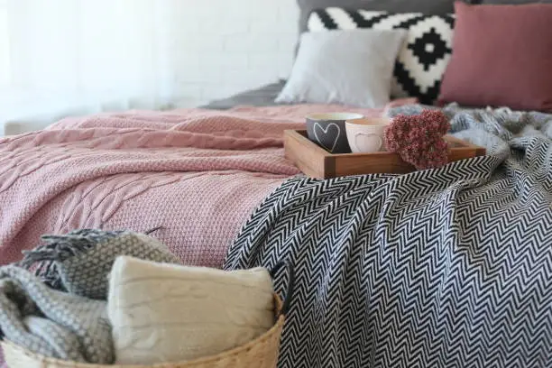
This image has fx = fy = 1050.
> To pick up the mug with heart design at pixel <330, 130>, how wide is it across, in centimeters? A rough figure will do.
9 centimeters
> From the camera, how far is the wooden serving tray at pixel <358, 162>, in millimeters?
2139 millimeters
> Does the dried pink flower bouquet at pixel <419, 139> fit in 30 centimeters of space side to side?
Yes
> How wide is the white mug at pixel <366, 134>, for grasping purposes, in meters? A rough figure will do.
0.09 meters
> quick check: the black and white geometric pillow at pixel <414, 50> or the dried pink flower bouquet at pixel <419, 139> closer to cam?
The dried pink flower bouquet
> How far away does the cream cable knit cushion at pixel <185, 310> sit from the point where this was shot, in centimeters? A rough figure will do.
174 centimeters
